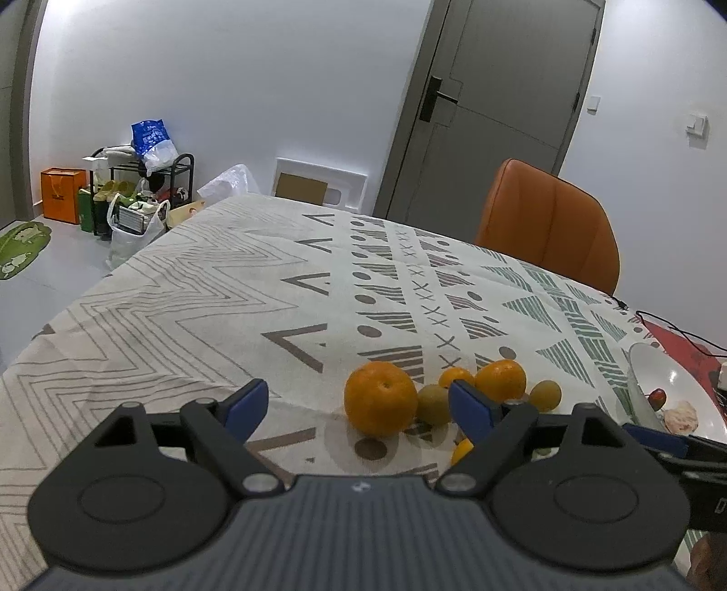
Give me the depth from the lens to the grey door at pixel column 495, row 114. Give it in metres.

1.355

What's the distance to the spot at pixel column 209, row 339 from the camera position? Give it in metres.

0.205

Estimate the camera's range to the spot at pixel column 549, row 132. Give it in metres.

1.367

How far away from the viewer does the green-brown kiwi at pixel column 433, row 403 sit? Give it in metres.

0.190

